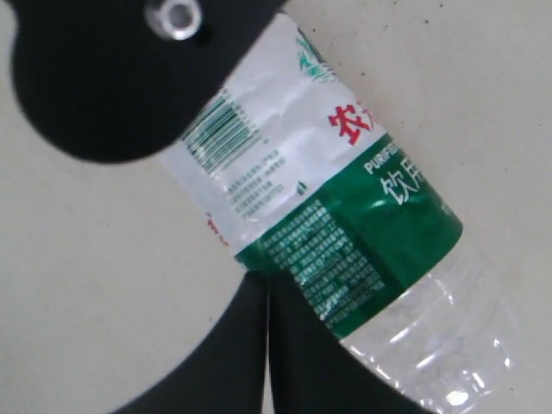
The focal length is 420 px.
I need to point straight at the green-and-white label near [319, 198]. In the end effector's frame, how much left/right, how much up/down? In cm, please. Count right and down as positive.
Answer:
1.3, -2.8
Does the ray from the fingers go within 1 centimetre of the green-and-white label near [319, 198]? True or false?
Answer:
false
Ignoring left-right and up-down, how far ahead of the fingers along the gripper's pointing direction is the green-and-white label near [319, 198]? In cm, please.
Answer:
0.9
